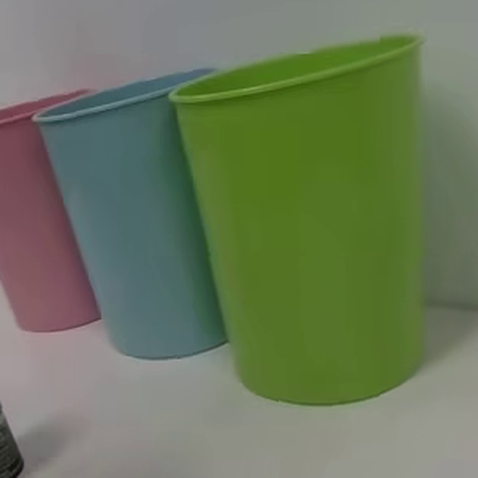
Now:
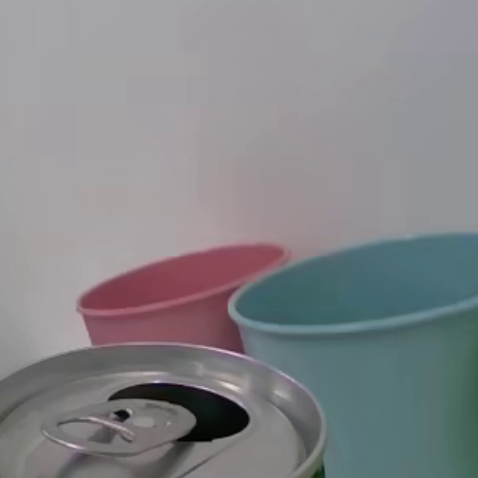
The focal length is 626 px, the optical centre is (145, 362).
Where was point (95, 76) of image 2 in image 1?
out of view
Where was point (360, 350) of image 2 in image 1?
[96, 121]
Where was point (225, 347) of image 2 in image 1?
[38, 147]
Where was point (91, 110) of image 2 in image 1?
out of view
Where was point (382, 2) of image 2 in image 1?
out of view
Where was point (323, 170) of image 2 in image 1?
[111, 27]
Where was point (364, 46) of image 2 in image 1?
out of view
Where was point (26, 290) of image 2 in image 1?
out of view
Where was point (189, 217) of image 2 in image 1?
[27, 71]
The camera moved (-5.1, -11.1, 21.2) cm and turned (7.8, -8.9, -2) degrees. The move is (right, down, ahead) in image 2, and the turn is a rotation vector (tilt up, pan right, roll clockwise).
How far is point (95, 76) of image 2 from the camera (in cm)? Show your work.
In image 1: out of view, so can't triangulate
Depth: about 59.8 cm
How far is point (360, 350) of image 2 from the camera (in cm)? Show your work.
In image 1: (96, 121)
Lens distortion: small
Without the rotation = (96, 121) rotated by (-7.8, 8.9, 2) degrees = (200, 215)
Shift in x = 200 - 360 = -160 px
Pixels from centre = 200 - 145 = 55 px
Depth = (focal length * move right - pixels from centre * move ahead) / shift = (626 * (-5.1) - 55 * 21.2) / (-160) = (-3192.6 - 1166) / (-160) = -4358.6 / (-160) = 27.2 cm
